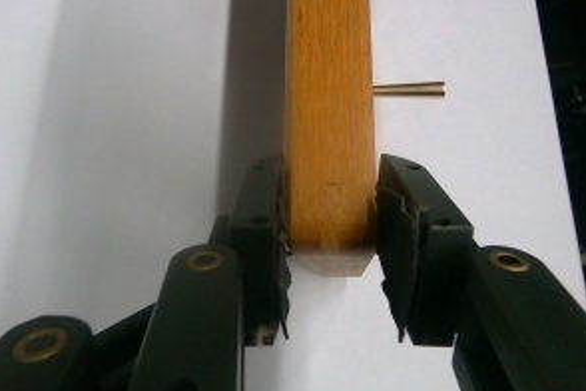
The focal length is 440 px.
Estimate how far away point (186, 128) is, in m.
0.18
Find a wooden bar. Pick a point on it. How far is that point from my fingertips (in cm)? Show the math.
Where the fingertips would meet: pixel (322, 198), depth ≈ 11.2 cm
Wooden bar: pixel (327, 42), depth ≈ 11.0 cm
Forward = object depth - fingertip depth = 11.0 - 11.2 = -0.2 cm
Right of the fingertips ≈ 0.1 cm
Down from the fingertips ≈ -4.0 cm
Total distance = √(forward² + right² + down²) = √((-0.2)² + 0.1² + (-4.0)²) = 4.0 cm
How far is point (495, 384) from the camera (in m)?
0.06
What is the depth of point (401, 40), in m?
0.29
